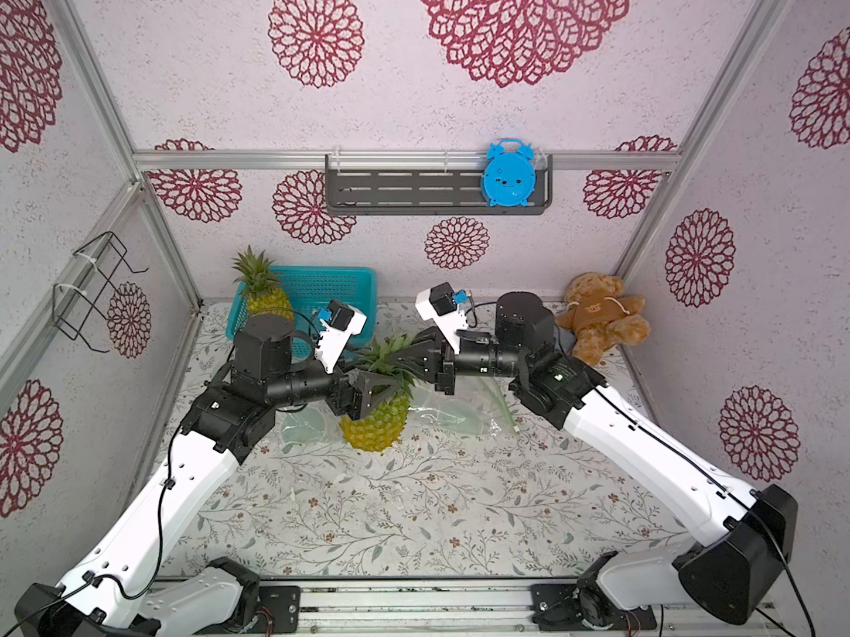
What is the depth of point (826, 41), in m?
0.66
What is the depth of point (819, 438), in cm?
68.0
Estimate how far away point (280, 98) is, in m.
0.86
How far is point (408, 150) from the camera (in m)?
0.94
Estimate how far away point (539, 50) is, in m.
0.81
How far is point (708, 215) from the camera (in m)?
0.91
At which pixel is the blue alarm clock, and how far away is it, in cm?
(509, 175), 90.2 cm
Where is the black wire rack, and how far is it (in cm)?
(69, 304), 73.4 cm
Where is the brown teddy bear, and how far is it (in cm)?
(605, 318), 107.5 cm
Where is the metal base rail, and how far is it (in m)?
(504, 610), 0.769 m
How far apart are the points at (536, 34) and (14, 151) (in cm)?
88.7
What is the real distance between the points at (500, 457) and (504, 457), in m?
0.008
